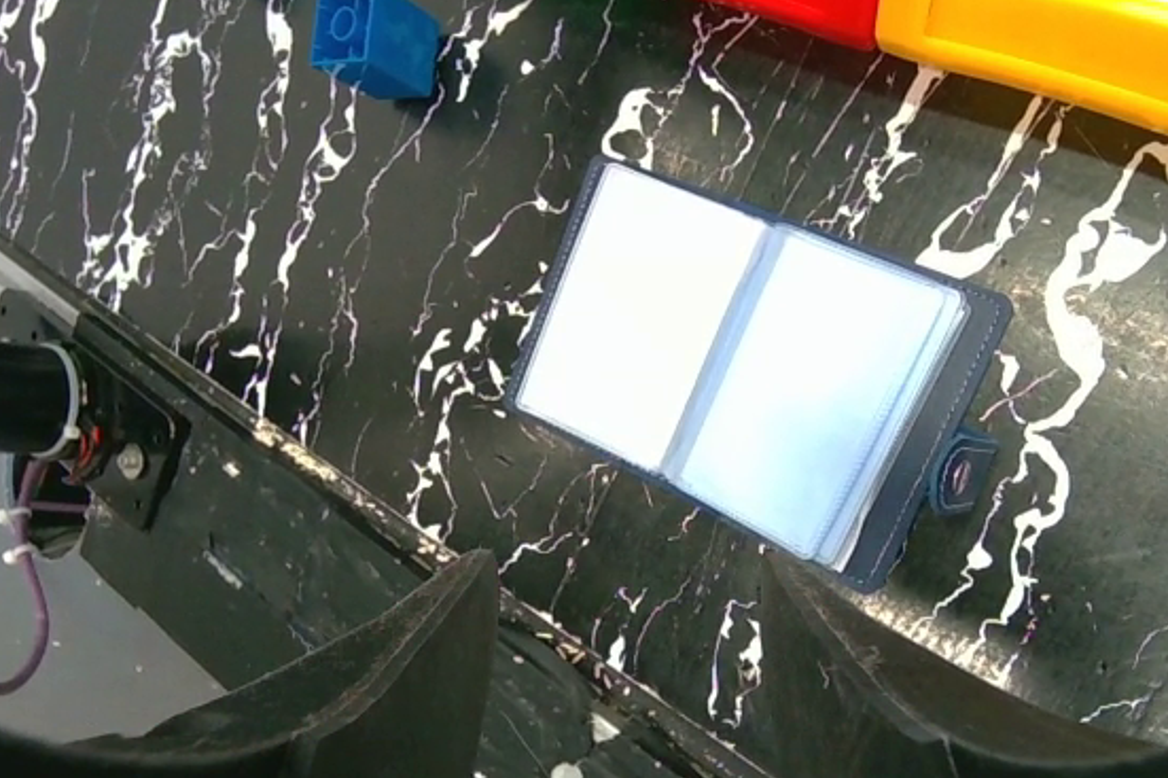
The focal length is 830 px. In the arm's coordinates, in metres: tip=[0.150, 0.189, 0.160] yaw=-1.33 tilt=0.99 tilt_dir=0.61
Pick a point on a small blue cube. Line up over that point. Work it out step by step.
Small blue cube: at (376, 39)
Where the gripper would land: (832, 535)
Offset right in the picture ≈ -0.171 m
Offset up in the picture ≈ 0.191 m
Picture right, in the arm's axes = (cos(yaw), sin(yaw)) = (cos(-1.33), sin(-1.33)) = (0.238, -0.971)
Picture up, in the arm's axes = (-sin(yaw), cos(yaw)) = (0.971, 0.238)
Move = offset right × picture right + offset up × picture up = -0.171 × (0.238, -0.971) + 0.191 × (0.971, 0.238) = (0.145, 0.211) m
Target = tip + move = (0.150, 0.189) + (0.145, 0.211) = (0.295, 0.400) m
Distance to move = √(0.145² + 0.211²) = 0.256 m
Lined up before moving (within 0.02 m)? 0.256 ≥ 0.02, so no
